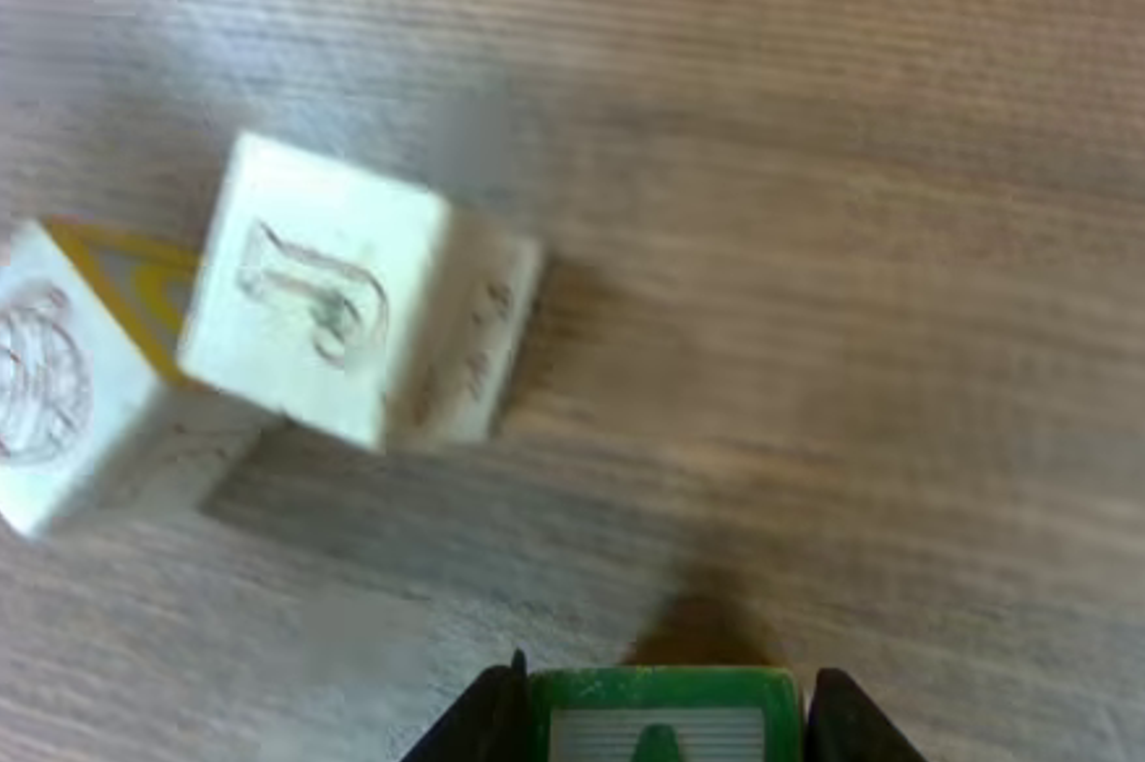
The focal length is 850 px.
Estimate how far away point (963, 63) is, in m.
0.111
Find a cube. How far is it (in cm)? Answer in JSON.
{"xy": [89, 437], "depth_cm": 10.4}
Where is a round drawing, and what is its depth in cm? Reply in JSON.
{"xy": [27, 364], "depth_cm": 10.5}
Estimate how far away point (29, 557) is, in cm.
14.2
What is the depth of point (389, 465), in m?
0.128
